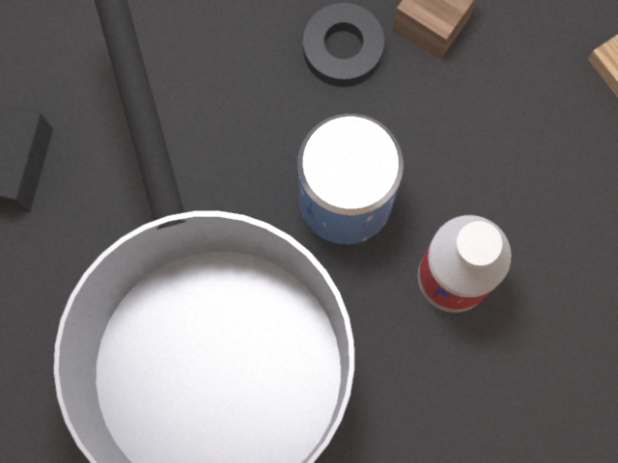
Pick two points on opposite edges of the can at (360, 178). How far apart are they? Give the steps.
Real size ≈ 7.1 cm
Endpoints: (298, 178), (401, 178)
Size in pixels = 401 − 298 = 103 px
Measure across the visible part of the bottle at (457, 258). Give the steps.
Real size ≈ 5.4 cm
Endpoints: (434, 235), (490, 290)
Size in pixels = √((490 − 434)² + (290 − 235)²) = 78 px
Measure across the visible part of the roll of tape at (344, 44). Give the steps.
Real size ≈ 6.5 cm
Endpoints: (303, 44), (383, 44)
Size in pixels = 383 − 303 = 80 px
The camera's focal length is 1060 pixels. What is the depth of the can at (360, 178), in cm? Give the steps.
Distance = focal length × real size / size in pixels = 1060 × 7.1 / 103 = 73.1 cm
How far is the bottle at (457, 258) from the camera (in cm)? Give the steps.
Distance = focal length × real size / size in pixels = 1060 × 5.4 / 78 = 73.4 cm
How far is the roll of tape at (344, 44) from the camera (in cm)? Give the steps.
Distance = focal length × real size / size in pixels = 1060 × 6.5 / 80 = 86.1 cm
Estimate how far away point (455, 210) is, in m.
0.842
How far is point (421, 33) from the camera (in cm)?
84.3
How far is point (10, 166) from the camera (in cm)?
80.6
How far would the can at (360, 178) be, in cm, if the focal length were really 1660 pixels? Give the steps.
Distance = focal length × real size / size in pixels = 1660 × 7.1 / 103 = 114.4 cm
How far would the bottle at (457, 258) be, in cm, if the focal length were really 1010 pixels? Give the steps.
Distance = focal length × real size / size in pixels = 1010 × 5.4 / 78 = 69.9 cm
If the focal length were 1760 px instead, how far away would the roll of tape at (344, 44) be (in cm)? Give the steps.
Distance = focal length × real size / size in pixels = 1760 × 6.5 / 80 = 143.0 cm
